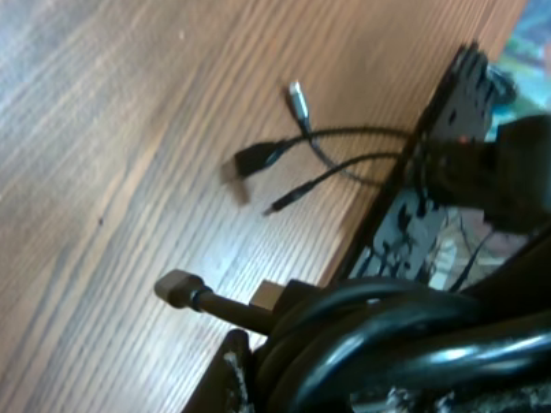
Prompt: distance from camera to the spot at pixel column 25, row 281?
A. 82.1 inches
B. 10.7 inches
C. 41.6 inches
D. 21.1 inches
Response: B.

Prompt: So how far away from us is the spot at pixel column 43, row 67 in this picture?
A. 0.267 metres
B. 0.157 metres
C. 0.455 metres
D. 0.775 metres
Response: A.

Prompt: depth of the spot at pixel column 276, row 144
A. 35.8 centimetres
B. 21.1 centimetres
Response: A.

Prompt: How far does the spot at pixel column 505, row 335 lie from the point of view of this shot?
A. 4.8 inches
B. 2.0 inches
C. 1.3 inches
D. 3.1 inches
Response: D.

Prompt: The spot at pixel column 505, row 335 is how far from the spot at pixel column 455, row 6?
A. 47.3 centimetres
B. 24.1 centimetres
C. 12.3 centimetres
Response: A.

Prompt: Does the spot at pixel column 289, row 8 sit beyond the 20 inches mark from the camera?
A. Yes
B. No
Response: B.

